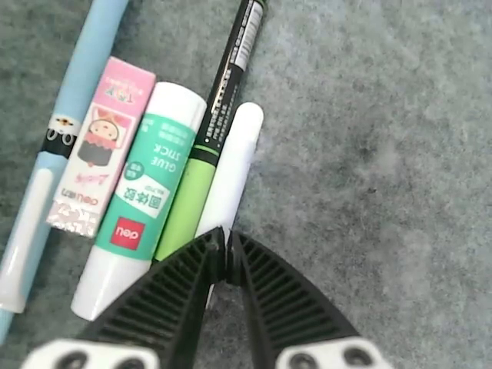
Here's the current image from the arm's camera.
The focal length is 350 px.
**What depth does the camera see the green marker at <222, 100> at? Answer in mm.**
135 mm

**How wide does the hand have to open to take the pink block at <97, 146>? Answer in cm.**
1.7 cm

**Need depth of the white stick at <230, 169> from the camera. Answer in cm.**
13.4 cm

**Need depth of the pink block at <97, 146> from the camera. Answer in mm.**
117 mm

